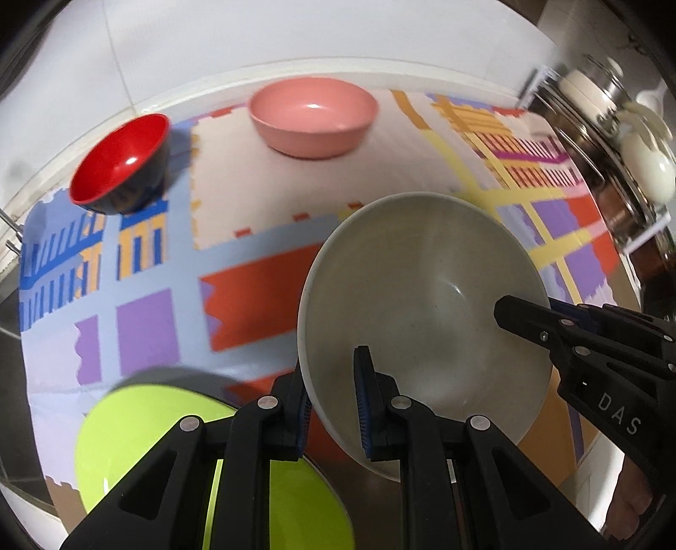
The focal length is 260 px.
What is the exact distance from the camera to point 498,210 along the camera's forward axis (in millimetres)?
232

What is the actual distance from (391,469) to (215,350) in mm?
130

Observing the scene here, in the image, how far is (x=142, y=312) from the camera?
158 mm

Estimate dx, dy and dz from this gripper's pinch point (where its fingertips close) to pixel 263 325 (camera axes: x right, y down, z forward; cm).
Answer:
(-4.7, -1.0, 3.5)

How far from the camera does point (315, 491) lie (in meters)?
0.109

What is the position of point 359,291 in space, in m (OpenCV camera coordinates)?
(0.012, 0.002, 0.127)

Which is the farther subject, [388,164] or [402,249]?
[388,164]

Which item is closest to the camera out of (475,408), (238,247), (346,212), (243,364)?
(475,408)

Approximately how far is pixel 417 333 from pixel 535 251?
0.669ft

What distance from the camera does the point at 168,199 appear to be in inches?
7.74

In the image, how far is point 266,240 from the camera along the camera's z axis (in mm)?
190

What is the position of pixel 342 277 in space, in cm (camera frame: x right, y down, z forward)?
(0.3, -0.5, 11.7)

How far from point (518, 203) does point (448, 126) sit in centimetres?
14.3

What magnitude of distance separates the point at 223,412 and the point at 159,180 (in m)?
0.197

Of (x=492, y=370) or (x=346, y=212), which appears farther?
(x=346, y=212)

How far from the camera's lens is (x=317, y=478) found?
0.366 feet

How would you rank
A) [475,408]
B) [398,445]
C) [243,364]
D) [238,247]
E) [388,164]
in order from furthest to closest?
[388,164] > [238,247] > [243,364] > [475,408] > [398,445]

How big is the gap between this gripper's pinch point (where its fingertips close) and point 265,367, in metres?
0.053

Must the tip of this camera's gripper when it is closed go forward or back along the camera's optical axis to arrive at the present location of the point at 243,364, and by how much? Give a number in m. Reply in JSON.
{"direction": "forward", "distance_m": 0.024}

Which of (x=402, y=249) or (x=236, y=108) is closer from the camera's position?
(x=402, y=249)

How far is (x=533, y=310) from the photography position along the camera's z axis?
0.295 feet

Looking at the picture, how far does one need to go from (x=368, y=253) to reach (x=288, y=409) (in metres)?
0.079

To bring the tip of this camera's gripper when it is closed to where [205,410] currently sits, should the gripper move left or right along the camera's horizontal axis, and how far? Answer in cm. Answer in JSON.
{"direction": "left", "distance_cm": 7.1}

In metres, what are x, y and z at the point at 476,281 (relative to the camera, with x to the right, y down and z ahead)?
(0.077, -0.004, 0.127)

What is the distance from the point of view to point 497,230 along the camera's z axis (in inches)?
4.20

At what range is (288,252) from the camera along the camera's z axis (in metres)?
0.187

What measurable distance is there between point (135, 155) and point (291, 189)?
0.178m
